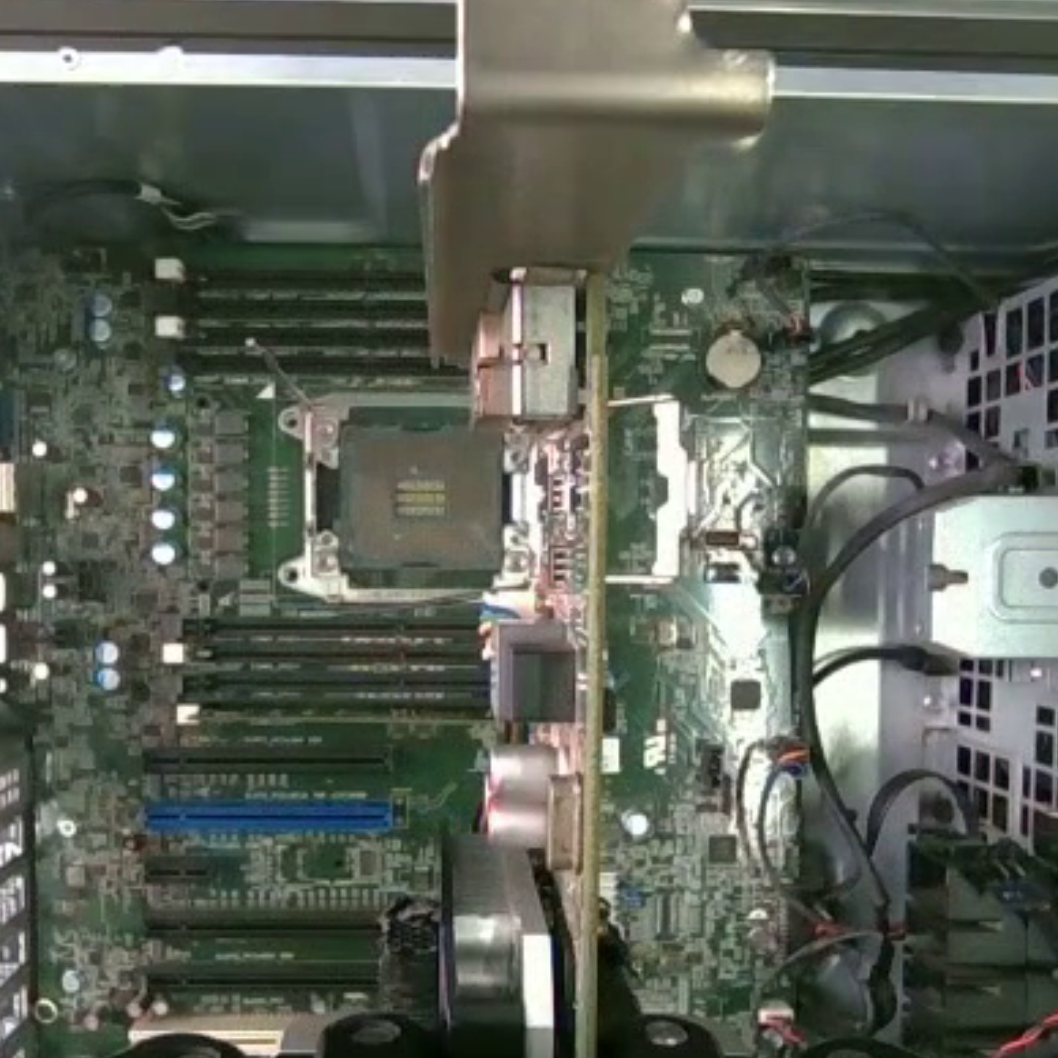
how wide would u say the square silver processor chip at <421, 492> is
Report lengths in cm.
About 5.9 cm
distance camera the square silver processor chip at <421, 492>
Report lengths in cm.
About 39.0 cm
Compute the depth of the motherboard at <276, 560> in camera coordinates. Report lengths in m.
About 0.391 m
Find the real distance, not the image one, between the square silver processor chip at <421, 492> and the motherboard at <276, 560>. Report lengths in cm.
About 5.8 cm
